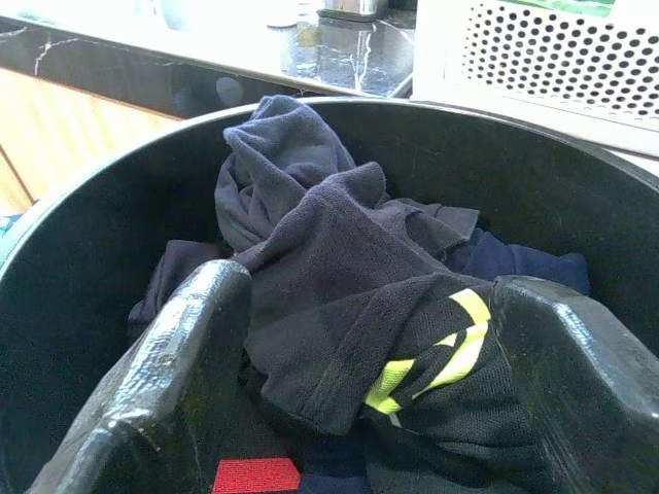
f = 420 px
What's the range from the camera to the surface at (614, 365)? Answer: around 6.2cm
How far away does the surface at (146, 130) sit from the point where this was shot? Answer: around 69.5cm
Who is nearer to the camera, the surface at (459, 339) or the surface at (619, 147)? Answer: the surface at (459, 339)
